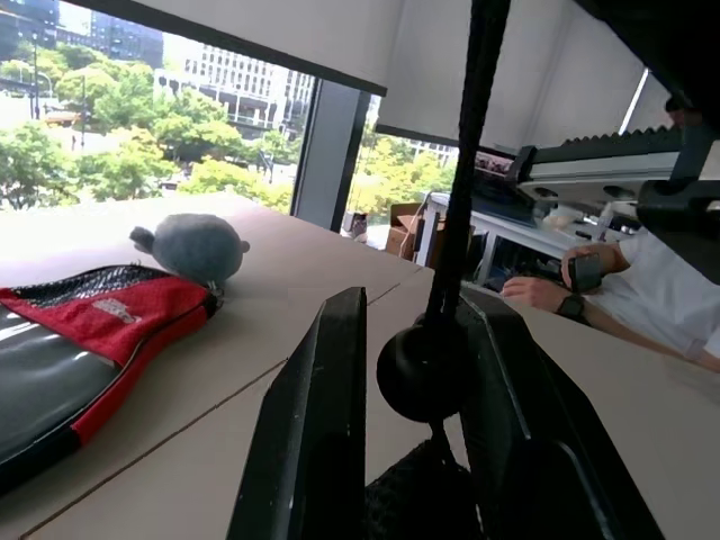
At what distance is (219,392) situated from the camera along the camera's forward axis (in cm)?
29.9

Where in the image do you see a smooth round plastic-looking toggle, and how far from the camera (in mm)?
(419, 372), 79 mm

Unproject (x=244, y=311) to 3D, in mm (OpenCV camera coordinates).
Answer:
(-104, 37, 403)

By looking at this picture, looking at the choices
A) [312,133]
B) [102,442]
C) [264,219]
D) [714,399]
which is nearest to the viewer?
[102,442]

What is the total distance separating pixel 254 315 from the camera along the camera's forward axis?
0.401 metres

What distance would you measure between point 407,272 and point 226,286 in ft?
0.844

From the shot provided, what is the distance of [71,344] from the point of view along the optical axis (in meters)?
0.274

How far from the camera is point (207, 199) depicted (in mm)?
678

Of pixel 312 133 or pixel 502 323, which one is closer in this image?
pixel 502 323

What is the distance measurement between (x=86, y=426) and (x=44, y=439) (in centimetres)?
2.1

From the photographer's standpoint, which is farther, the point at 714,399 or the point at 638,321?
the point at 638,321

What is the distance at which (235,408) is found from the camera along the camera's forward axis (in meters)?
0.288

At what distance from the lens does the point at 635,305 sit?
0.912 meters

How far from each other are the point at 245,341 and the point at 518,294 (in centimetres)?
62.2

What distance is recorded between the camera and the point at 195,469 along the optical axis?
237mm

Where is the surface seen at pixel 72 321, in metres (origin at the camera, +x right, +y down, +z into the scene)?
(-0.191, 0.034, 0.292)

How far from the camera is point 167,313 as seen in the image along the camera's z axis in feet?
1.077

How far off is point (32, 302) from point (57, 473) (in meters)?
0.141
